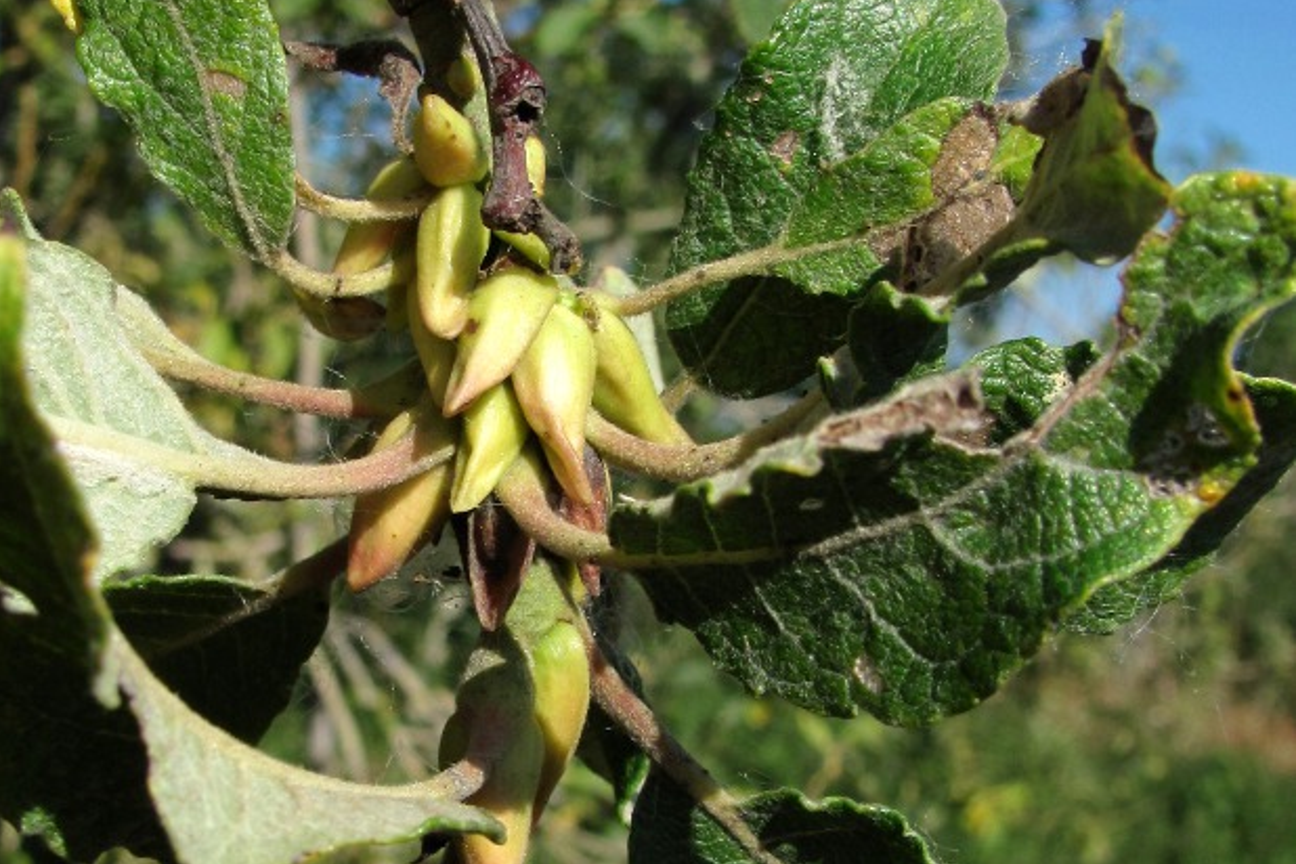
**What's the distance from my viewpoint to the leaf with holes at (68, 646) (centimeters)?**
19 centimeters.

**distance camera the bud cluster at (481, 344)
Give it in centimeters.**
22 centimeters.

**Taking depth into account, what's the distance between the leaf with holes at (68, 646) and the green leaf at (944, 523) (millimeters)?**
67 millimeters.

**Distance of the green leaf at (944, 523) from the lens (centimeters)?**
21 centimeters.

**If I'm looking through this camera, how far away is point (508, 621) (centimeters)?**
23 centimeters.

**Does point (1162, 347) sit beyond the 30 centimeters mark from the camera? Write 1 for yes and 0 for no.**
0

